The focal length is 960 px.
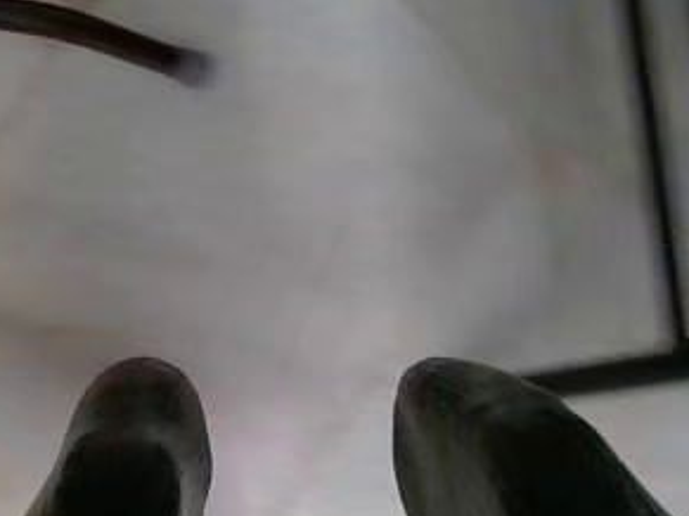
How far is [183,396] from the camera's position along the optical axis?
88mm

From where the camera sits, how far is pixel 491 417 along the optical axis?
81mm

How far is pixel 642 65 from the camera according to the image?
1.891ft

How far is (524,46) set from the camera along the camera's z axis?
80.3 cm

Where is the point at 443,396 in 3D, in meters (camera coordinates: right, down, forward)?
(0.009, 0.013, 0.092)

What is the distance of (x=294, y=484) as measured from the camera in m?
0.657

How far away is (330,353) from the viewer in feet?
2.231

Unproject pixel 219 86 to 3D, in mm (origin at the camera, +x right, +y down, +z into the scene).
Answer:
(-95, -128, 724)

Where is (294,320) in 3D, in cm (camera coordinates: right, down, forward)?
(-3.6, 4.5, 68.2)

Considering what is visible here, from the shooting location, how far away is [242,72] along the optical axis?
73.3 cm

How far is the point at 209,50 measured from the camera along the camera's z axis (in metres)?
0.734

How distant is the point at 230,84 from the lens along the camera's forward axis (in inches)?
28.63
